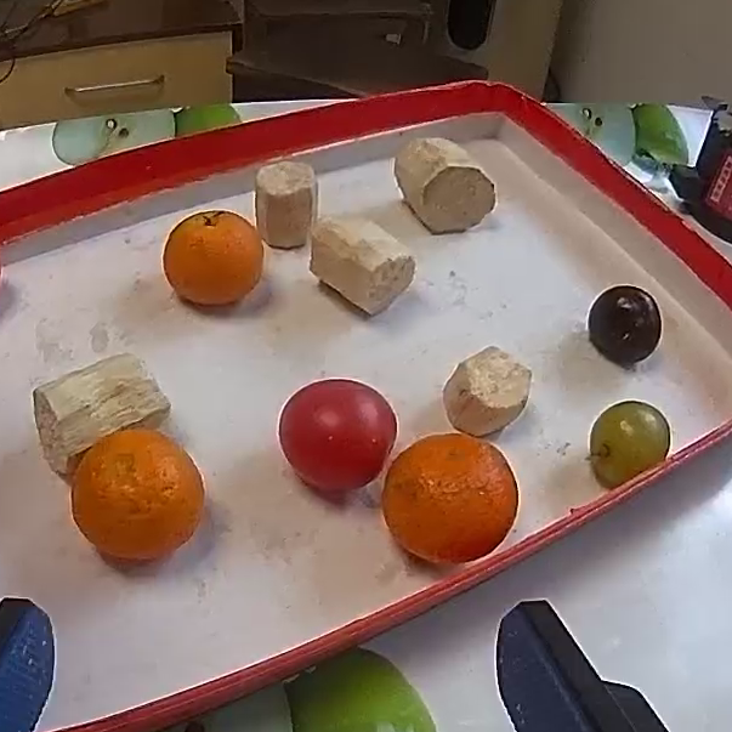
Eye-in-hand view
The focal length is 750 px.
A card covers exactly one half of the image, left or right. Which half must it be if the dark round plum is hidden?

right

Turn the photo upside down with a half-turn. Is the dark round plum then to the left or right of the chunk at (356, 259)?

left

